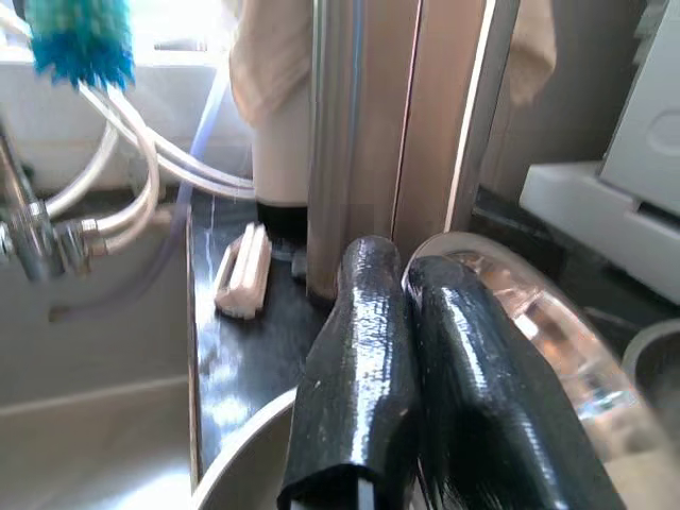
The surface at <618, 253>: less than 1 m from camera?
yes

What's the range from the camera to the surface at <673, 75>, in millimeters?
about 362 mm

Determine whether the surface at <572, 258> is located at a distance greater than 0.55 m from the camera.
no

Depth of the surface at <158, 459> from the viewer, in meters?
about 0.440 m

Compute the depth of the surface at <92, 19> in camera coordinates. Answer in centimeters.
about 25.3 cm

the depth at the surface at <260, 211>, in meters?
about 0.389 m

